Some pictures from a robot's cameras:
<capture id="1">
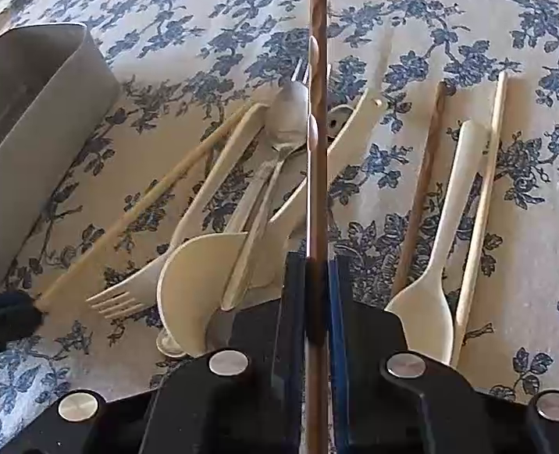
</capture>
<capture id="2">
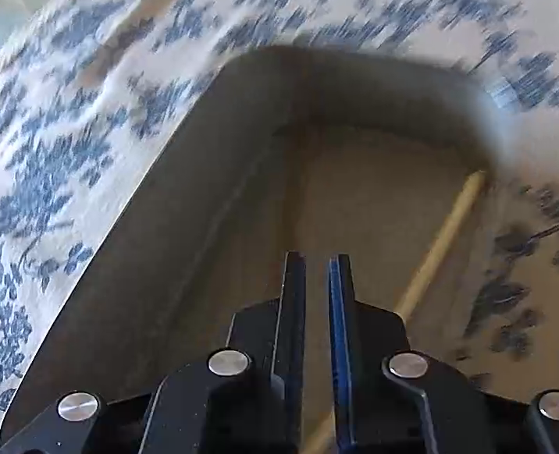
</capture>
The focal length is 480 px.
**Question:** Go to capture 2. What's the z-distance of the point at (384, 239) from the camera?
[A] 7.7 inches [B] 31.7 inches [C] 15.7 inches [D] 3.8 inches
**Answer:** A

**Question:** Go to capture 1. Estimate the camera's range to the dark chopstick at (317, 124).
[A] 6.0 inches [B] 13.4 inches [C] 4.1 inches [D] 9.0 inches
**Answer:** A

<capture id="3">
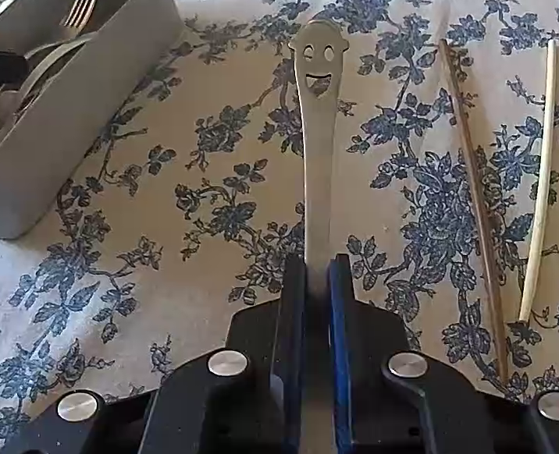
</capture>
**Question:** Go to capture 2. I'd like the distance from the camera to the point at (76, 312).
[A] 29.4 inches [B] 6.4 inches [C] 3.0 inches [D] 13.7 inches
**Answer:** B

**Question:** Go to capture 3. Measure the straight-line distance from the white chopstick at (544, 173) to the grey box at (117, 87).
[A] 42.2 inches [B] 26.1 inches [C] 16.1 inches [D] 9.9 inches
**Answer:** D

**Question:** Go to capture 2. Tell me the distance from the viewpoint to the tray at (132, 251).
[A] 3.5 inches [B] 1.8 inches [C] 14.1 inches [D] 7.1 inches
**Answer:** D

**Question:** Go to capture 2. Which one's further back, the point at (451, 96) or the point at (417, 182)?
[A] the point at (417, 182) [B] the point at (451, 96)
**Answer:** A

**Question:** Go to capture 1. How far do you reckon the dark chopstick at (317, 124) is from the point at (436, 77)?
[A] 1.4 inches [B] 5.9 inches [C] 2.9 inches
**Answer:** B

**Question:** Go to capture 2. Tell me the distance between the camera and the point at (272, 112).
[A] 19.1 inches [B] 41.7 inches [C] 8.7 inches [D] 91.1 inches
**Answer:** C

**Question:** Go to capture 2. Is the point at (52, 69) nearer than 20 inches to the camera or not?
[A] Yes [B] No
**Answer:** A

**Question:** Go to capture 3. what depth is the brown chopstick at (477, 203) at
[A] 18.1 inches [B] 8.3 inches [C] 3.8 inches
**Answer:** B

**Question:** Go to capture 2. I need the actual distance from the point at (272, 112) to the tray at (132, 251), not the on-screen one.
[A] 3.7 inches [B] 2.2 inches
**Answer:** A

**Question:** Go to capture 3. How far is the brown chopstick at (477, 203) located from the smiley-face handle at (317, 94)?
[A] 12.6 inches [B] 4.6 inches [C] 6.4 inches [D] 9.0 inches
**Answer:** B

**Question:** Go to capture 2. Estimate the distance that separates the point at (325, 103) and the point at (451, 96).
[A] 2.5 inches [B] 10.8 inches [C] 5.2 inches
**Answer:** A

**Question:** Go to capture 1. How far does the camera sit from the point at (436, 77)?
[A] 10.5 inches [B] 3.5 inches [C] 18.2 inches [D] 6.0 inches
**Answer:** A

